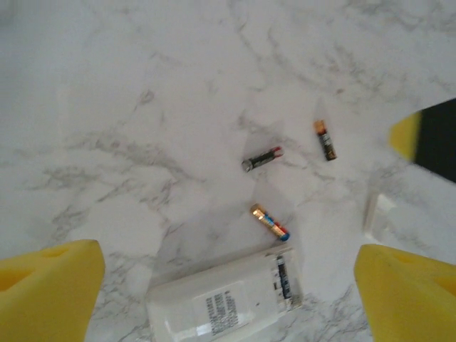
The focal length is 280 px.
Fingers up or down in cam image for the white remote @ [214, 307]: down
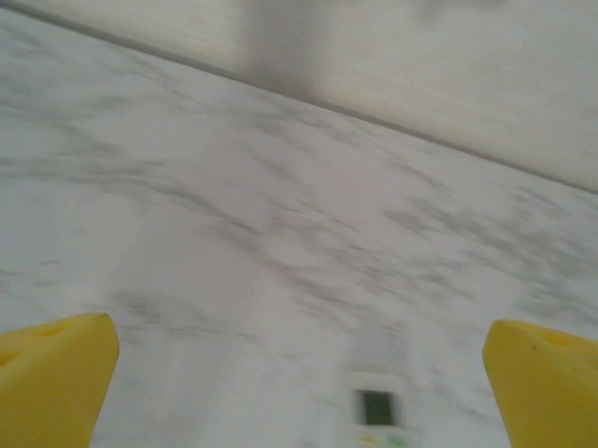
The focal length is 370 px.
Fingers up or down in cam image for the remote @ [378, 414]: down
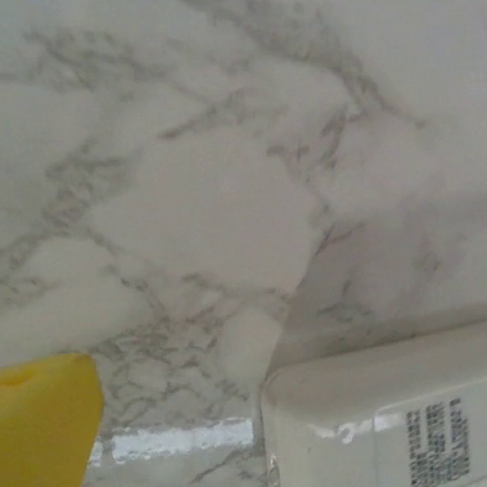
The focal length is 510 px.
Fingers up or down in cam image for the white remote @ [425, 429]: down
